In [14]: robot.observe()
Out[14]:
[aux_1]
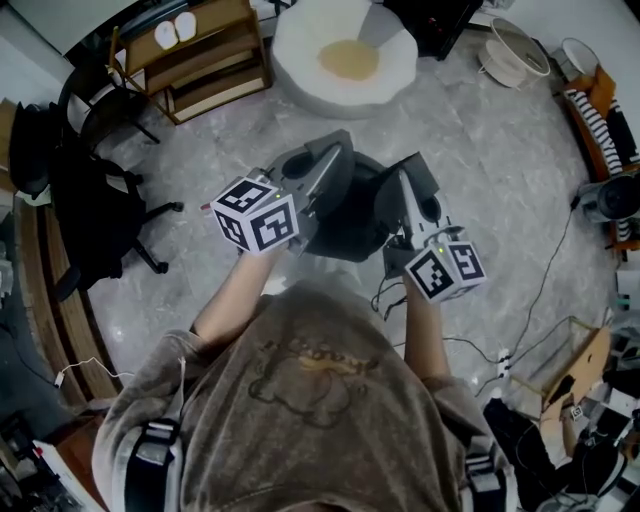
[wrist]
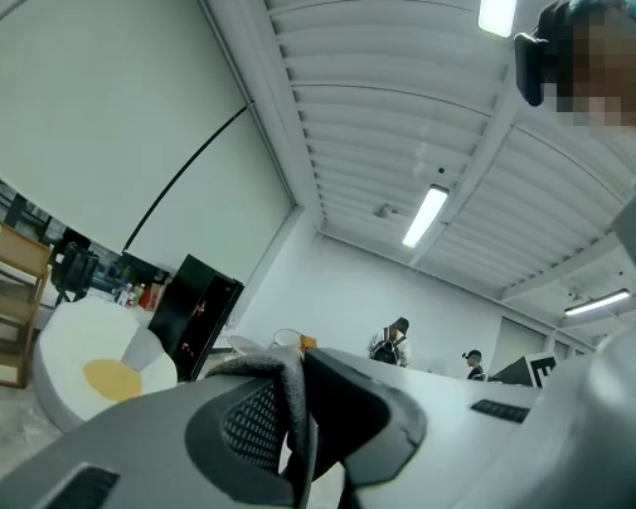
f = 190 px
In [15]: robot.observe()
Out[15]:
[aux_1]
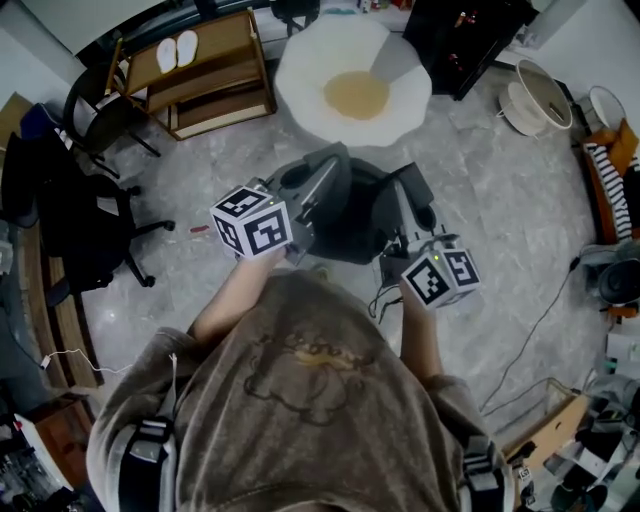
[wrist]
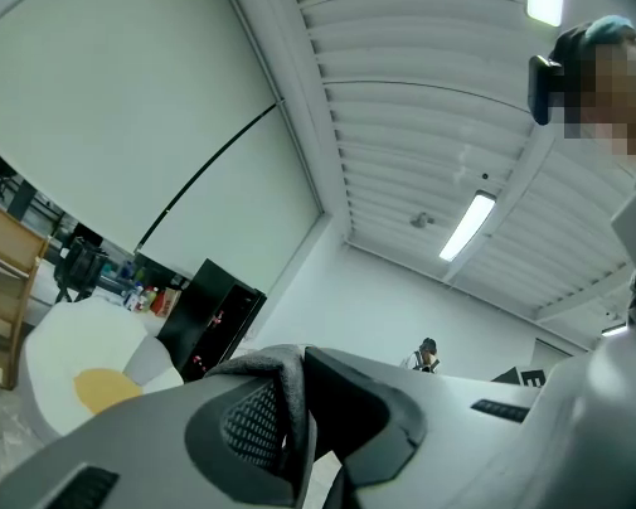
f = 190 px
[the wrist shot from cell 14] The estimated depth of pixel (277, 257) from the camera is 9.3ft.
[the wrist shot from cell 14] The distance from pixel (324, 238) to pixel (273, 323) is 6.4ft.
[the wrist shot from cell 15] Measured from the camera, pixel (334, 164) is 7.4ft away.
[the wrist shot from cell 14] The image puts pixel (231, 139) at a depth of 5.1ft.
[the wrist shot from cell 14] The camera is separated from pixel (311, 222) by 11.6ft.
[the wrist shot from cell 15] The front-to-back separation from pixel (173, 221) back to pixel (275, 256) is 4.0ft.
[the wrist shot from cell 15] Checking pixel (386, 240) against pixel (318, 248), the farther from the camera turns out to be pixel (386, 240).
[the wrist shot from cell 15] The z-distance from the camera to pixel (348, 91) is 4.8ft.
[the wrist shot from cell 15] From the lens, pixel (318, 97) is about 5.1ft away.
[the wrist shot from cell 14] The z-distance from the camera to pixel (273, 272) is 9.4ft.
